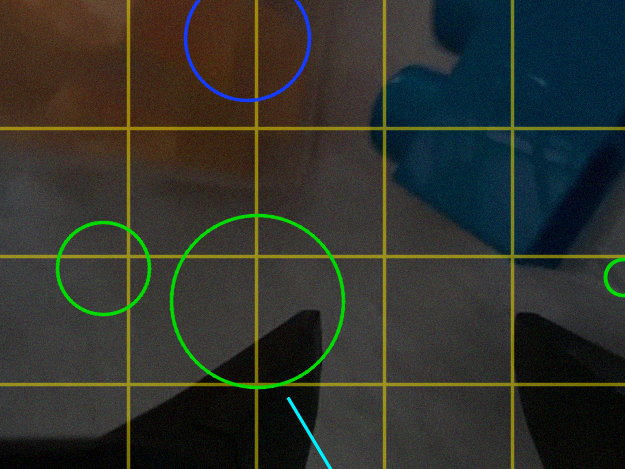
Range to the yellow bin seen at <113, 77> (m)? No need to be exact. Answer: 0.14
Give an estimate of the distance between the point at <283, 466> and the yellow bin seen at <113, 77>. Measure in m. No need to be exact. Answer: 0.11
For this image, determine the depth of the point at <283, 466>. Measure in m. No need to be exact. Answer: 0.07
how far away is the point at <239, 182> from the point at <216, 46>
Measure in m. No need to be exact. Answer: 0.05
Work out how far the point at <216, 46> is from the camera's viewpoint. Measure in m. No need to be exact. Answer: 0.15
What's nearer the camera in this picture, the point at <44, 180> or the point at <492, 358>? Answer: point at <492, 358>
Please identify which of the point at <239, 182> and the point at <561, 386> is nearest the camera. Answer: point at <561, 386>
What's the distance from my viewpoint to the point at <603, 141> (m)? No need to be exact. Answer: 0.09
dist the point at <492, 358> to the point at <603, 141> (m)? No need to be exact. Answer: 0.07
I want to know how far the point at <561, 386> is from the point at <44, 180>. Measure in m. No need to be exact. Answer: 0.31
